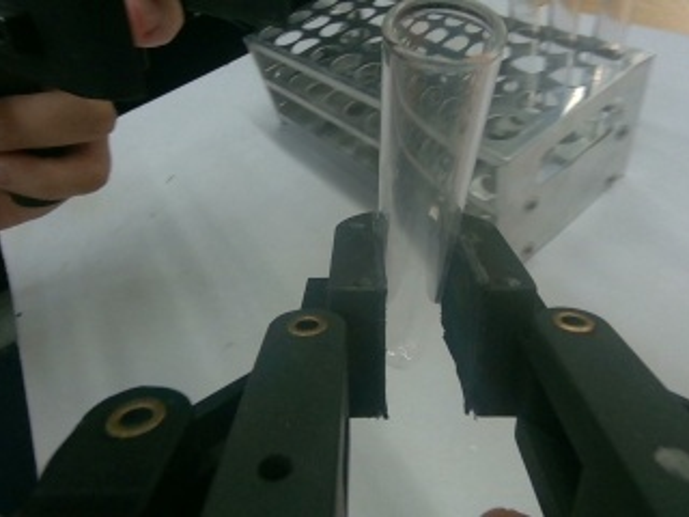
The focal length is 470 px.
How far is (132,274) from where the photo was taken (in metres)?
0.312

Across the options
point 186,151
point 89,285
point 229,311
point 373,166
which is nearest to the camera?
point 229,311

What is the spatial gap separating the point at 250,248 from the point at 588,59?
214 millimetres

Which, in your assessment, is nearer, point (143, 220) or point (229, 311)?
point (229, 311)

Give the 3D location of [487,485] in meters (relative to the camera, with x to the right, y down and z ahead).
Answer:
(0.055, 0.087, 0.175)

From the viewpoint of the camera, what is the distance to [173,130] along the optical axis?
42.7 cm

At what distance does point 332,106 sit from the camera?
29.3 cm

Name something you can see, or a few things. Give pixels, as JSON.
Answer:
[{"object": "uncapped clear tube", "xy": [429, 162]}]

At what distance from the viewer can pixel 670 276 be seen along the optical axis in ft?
0.688

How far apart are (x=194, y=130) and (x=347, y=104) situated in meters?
0.193

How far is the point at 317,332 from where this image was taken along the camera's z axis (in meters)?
0.072

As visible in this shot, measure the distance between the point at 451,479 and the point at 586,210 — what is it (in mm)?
161

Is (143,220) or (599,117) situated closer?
(599,117)

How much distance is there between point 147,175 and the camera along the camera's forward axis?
0.387 m

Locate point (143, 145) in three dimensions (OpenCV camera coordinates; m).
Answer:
(-0.175, -0.099, 0.422)

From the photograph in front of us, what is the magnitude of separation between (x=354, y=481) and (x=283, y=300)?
0.107 m

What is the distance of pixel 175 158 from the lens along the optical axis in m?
0.395

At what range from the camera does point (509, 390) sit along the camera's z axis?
0.080 metres
